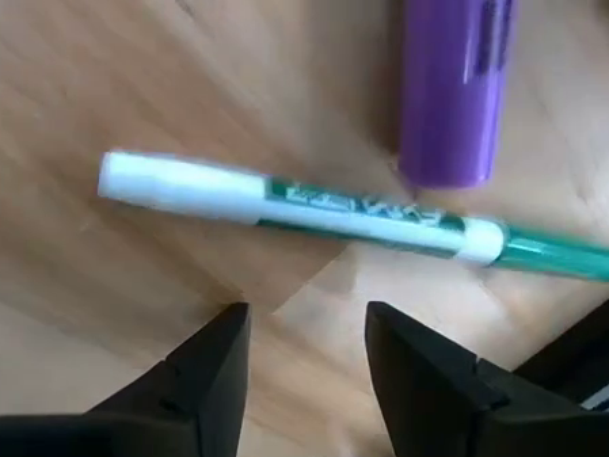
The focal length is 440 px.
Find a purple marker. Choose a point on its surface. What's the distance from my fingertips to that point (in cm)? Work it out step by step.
Where the fingertips would meet: pixel (313, 319), depth ~ 10.9 cm
Purple marker: pixel (459, 29), depth ~ 7.4 cm
Forward = object depth - fingertip depth = 7.4 - 10.9 = -3.5 cm
Right of the fingertips ~ 2.1 cm
Down from the fingertips ~ -5.5 cm
Straight-line distance = sqrt(forward**2 + right**2 + down**2) = sqrt((-3.5)**2 + 2.1**2 + (-5.5)**2) = 6.8 cm
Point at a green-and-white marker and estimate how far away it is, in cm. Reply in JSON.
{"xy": [160, 182], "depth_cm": 8.3}
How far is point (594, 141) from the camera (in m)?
0.110
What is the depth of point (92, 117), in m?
0.082
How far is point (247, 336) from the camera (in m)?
0.096
